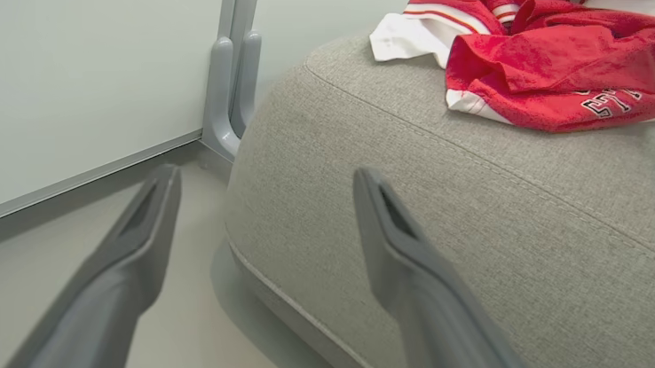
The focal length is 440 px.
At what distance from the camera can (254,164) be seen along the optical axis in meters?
0.42

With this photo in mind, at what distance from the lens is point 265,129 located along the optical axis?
403 mm

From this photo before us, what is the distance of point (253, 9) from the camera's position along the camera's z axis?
0.66 m

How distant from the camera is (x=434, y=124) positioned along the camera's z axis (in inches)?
13.48

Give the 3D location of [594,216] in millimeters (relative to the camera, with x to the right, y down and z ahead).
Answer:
(168, 20, 303)

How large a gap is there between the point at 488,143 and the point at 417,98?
6.3cm

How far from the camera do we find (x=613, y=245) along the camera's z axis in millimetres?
296

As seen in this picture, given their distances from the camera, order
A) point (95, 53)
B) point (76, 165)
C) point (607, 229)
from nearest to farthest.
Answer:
1. point (607, 229)
2. point (95, 53)
3. point (76, 165)

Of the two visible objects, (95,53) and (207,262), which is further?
(207,262)

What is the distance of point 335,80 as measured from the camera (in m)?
0.38

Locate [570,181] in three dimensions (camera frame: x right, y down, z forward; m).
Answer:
(0.160, -0.003, 0.315)

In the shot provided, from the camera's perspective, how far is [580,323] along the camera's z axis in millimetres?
298

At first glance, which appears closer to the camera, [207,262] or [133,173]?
[207,262]

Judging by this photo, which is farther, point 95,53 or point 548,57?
point 95,53

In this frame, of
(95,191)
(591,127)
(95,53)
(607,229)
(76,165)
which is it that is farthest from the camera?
(95,191)

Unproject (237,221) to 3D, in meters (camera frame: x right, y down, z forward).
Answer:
(-0.094, 0.039, 0.453)

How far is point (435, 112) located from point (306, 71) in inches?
4.75

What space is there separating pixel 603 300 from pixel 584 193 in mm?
67

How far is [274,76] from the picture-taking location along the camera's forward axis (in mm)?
806

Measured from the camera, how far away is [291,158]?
38.3 cm

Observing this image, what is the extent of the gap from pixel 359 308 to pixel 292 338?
188mm

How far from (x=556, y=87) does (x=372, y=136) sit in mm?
133

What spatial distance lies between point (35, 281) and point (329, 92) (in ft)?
1.37
